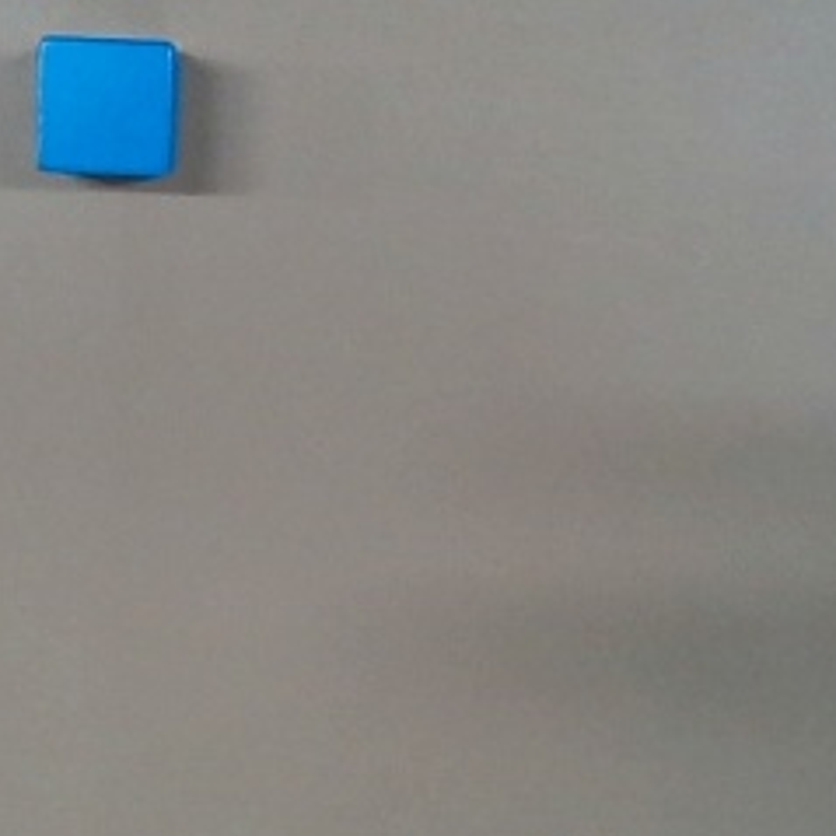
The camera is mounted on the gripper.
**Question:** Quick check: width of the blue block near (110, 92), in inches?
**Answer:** It measures about 1.9 in.

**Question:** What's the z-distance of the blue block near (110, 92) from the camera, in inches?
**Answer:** The camera is 19.3 in from the blue block near (110, 92).

